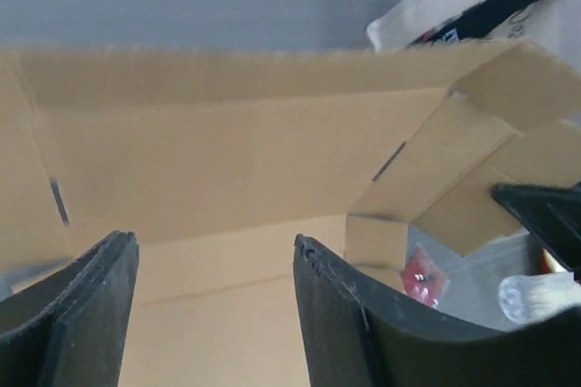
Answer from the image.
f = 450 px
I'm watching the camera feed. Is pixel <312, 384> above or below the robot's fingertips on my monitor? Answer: Pixel <312, 384> appears below the robot's fingertips in the picture.
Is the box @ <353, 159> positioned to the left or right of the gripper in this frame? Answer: Right.
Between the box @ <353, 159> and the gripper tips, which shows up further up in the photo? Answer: The box @ <353, 159> is further up in the photo.
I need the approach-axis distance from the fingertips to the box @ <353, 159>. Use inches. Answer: 6.7 inches more.
